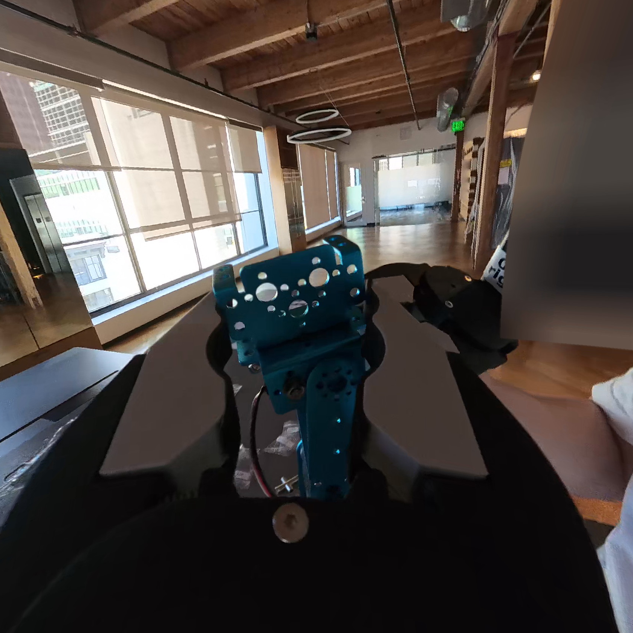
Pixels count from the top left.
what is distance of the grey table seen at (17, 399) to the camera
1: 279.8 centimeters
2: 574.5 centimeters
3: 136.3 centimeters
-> 3
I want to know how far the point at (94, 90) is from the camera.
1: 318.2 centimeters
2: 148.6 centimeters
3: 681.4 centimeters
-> 1
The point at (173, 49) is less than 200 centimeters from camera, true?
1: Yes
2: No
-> 2
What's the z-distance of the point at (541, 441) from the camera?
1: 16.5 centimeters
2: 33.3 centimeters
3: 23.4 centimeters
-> 2
